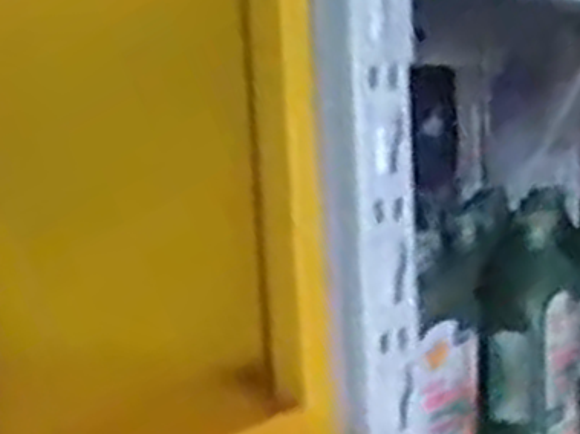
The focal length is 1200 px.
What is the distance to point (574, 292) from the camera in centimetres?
110.4

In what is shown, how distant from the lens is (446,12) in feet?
4.996

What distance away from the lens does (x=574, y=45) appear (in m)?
1.575

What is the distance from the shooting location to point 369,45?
0.536 m

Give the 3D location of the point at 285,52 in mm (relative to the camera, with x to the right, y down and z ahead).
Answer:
(-2, -68, 505)

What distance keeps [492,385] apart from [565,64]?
0.671 metres

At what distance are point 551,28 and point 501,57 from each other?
7.1 centimetres

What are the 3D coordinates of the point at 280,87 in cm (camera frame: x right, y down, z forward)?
(-0.4, -5.4, 50.9)

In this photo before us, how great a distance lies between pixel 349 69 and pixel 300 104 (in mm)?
34

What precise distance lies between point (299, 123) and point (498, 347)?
0.572 meters

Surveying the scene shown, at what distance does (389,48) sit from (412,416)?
17.2cm

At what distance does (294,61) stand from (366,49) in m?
0.044

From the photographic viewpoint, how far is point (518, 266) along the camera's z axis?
1.048m

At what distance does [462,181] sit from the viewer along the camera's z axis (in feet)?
5.299

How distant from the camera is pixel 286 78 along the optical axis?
0.509 metres

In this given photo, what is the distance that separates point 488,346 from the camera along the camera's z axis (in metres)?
1.032

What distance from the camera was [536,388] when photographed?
1.052m

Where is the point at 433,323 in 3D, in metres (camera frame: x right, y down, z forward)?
(0.109, 0.081, 0.918)
